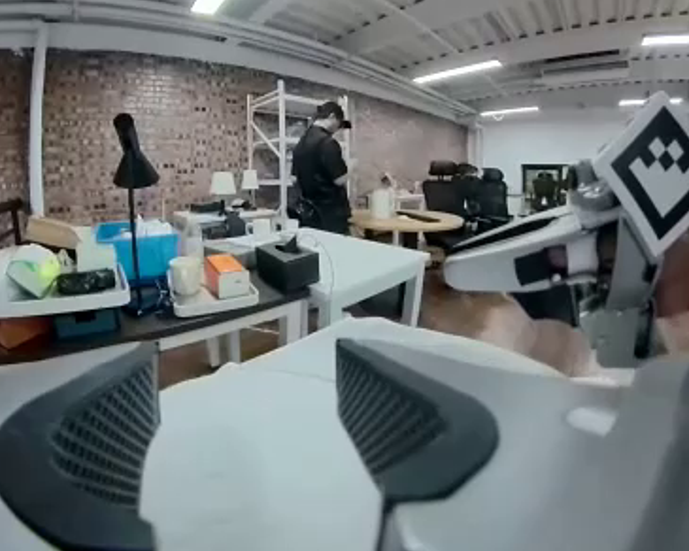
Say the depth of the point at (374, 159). ~4.375m
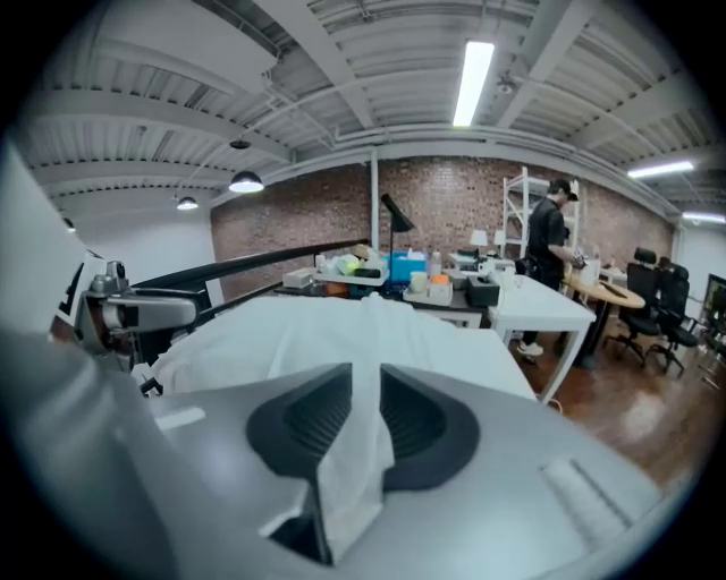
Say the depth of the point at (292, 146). ~2.758m
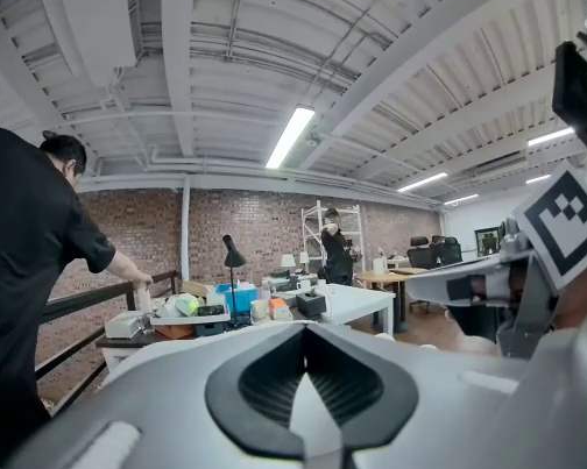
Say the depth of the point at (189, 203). ~2.747m
